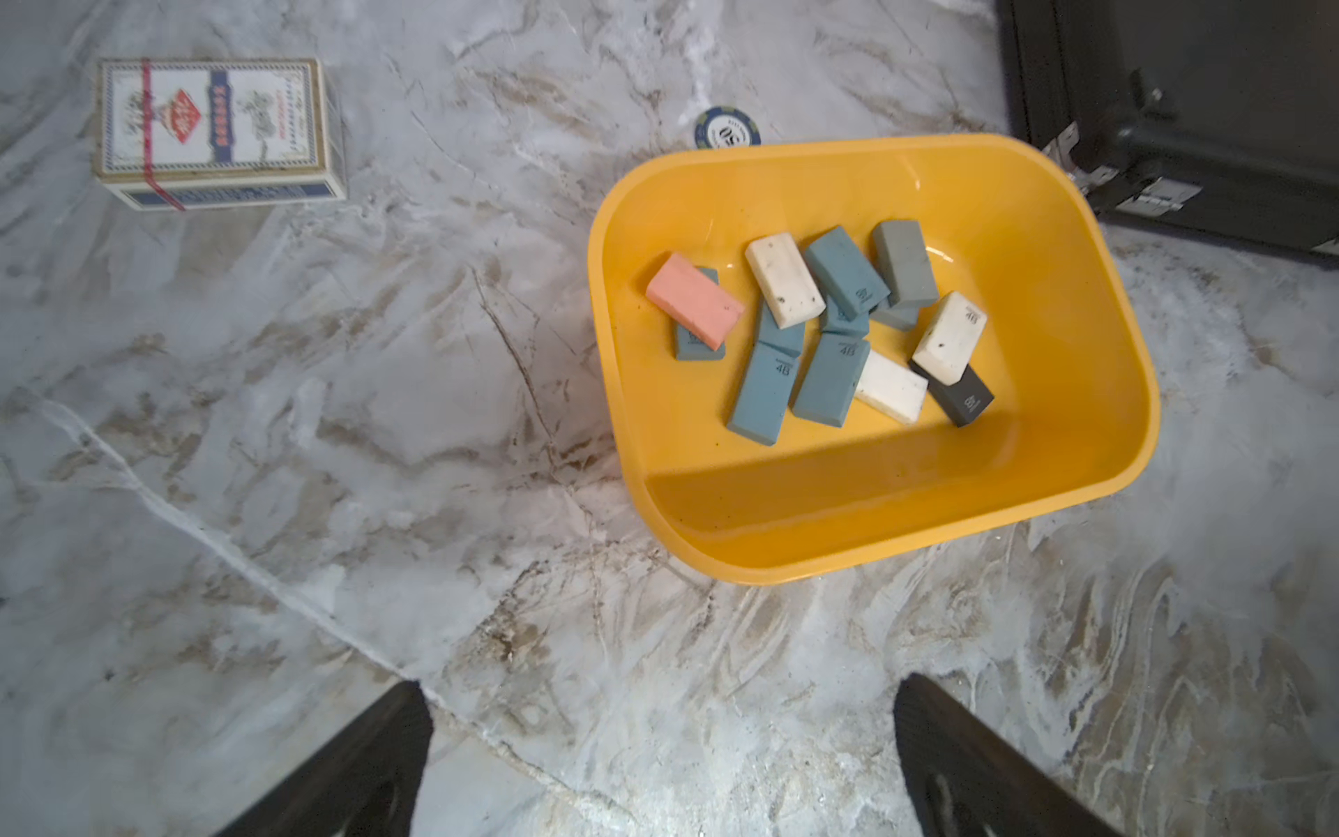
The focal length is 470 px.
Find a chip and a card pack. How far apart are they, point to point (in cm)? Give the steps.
Chip: at (726, 130), depth ≈ 27.6 cm
Card pack: at (214, 130), depth ≈ 21.0 cm
Difference across the image ≈ 24.0 cm
Depth difference = 27.6 - 21.0 = 6.6 cm
Straight-line distance = √(difference across the image² + depth difference²) = √(24.0² + 6.6²) = 24.9 cm
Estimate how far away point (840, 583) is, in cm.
23.7
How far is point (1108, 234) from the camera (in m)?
0.317
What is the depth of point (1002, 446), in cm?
26.0
